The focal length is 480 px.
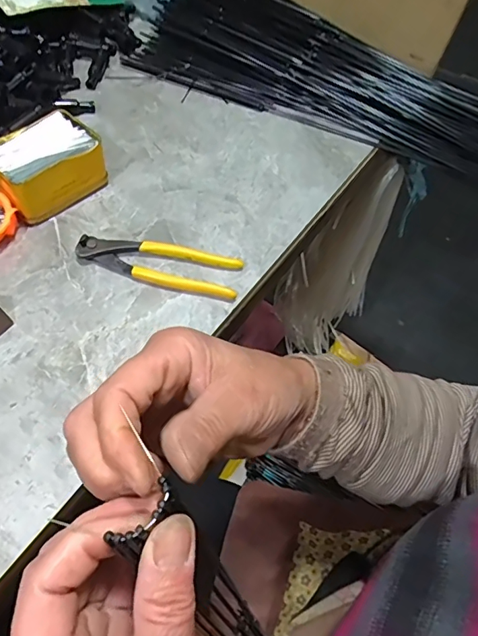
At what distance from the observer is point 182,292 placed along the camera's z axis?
475 mm

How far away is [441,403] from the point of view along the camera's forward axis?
36.4 cm

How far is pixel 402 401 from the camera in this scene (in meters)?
0.340

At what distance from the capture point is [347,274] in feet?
3.511

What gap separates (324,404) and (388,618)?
0.375 feet

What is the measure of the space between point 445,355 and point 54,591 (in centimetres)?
161.1

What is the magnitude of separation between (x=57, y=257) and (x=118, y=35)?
1.479 ft

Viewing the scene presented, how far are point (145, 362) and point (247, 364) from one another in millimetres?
54

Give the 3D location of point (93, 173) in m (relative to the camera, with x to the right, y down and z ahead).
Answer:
(-0.166, -0.165, 0.533)

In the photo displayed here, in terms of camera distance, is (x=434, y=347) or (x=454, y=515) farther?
(x=434, y=347)

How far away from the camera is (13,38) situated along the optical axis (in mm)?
609

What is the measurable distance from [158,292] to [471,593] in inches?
13.38

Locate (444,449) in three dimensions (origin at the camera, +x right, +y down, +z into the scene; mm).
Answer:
(144, 92, 349)

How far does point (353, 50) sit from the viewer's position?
0.687 meters

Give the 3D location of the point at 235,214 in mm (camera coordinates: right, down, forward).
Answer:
(-5, -119, 547)

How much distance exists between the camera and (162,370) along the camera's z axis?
0.220 m

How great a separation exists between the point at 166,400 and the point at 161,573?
76 mm

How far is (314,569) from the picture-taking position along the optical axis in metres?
0.476

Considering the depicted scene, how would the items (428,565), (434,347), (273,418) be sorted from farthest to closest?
(434,347) → (428,565) → (273,418)

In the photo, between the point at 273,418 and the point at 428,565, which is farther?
the point at 428,565

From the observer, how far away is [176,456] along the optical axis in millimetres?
180

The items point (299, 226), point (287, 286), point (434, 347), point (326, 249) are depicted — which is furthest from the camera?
point (434, 347)

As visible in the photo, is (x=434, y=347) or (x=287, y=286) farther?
(x=434, y=347)
